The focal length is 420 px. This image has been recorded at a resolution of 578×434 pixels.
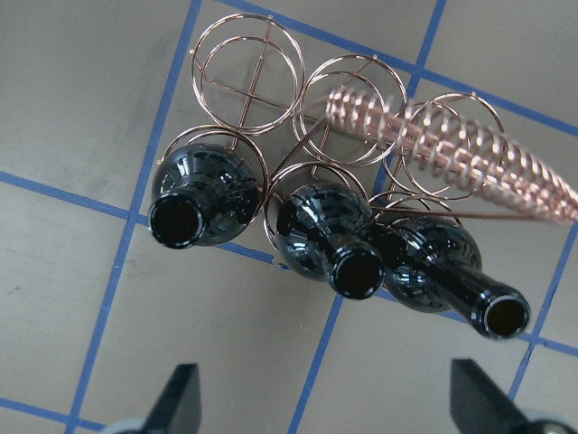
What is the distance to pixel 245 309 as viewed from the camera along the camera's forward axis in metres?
0.458

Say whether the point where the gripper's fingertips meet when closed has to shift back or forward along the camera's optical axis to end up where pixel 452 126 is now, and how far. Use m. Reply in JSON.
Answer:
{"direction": "back", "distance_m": 0.037}

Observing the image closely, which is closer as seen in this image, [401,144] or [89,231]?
[401,144]

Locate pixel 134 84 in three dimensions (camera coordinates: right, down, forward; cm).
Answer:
(-16.2, -13.1, 42.0)

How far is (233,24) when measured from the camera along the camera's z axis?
0.420 metres

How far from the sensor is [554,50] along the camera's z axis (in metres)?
0.446

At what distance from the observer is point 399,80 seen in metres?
0.424

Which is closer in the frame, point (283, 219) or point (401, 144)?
point (401, 144)

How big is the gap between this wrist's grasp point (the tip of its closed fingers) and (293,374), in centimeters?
33.5

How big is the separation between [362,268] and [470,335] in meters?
0.345

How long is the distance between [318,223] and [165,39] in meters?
0.275

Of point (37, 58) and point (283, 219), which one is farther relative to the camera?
point (37, 58)

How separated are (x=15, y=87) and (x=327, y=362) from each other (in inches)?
17.10

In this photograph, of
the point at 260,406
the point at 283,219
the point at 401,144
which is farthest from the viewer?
the point at 260,406

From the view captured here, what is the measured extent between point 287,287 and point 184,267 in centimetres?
11.3

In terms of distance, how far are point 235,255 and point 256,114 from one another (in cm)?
15.1

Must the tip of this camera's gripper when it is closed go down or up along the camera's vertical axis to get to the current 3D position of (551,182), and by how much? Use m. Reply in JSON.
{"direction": "up", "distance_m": 0.070}

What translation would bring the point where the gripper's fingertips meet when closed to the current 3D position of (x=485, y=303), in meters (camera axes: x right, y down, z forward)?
(0.085, -0.015, 0.050)

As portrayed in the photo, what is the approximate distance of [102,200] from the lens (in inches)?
17.03

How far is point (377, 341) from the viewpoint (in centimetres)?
47.4

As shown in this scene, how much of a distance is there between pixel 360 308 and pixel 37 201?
361 millimetres

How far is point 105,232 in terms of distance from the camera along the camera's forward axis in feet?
1.434

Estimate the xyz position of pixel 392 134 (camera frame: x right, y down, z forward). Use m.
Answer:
(0.030, -0.025, 0.129)

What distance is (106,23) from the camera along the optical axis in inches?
16.17

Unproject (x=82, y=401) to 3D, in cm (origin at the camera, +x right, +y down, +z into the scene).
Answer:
(-23.4, 20.7, 45.9)

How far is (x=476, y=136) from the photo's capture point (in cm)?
12.3

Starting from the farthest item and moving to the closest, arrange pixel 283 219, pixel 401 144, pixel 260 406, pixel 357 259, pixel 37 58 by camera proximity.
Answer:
pixel 260 406 > pixel 37 58 > pixel 283 219 > pixel 357 259 > pixel 401 144
